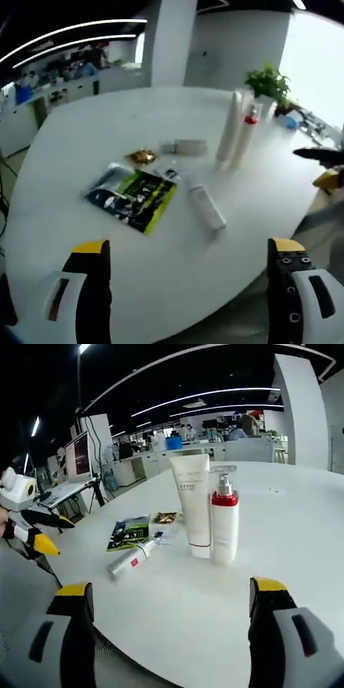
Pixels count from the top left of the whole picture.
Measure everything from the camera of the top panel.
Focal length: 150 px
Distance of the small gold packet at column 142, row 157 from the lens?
35.4 centimetres
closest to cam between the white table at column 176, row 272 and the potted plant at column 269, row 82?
the white table
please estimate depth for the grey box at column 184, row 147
36.7 centimetres
